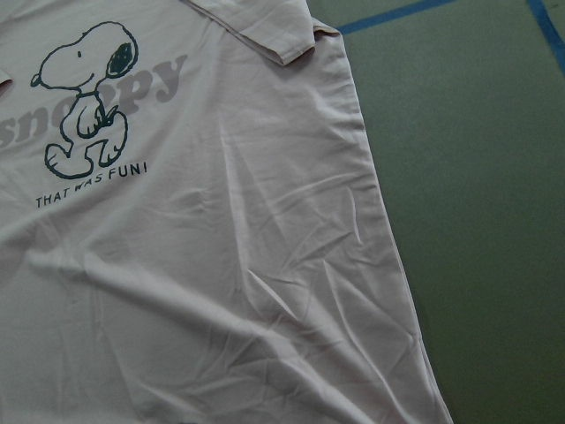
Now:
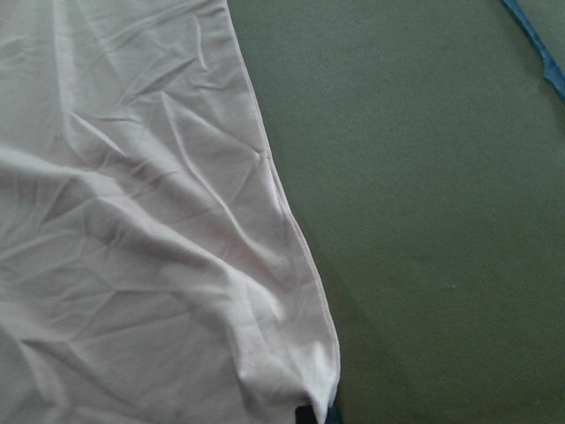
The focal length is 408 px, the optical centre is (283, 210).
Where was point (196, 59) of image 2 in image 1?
[352, 233]
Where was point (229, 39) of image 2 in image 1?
[382, 217]
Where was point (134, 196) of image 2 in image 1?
[305, 356]
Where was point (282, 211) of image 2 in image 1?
[433, 393]
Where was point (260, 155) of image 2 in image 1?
[413, 337]
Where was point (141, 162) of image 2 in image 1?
[312, 329]
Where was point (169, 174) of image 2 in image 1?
[336, 344]
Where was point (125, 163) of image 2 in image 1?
[296, 325]
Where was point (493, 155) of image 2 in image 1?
out of view
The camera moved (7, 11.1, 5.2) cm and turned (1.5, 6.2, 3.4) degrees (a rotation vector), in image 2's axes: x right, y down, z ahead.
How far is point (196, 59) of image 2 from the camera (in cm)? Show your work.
In image 1: (352, 233)
Lens distortion: small
With the camera's turn undone = (352, 233) rotated by (-1.5, -6.2, -3.4) degrees = (309, 241)
Shift in y = 241 - 59 = 182 px
Pixels from centre = 241 - 210 = 31 px
Depth = (focal length * move down - pixels from centre * move ahead) / shift = (408 * 11.1 - 31 * 5.2) / 182 = (4528.8 - 161.2) / 182 = 4367.6 / 182 = 24.0 cm
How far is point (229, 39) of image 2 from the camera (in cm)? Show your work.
In image 1: (382, 217)
Lens distortion: small
With the camera's turn undone = (382, 217) rotated by (-1.5, -6.2, -3.4) degrees = (337, 223)
Shift in y = 223 - 39 = 184 px
Pixels from centre = 223 - 210 = 13 px
Depth = (focal length * move down - pixels from centre * move ahead) / shift = (408 * 11.1 - 13 * 5.2) / 184 = (4528.8 - 67.6) / 184 = 4461.2 / 184 = 24.2 cm
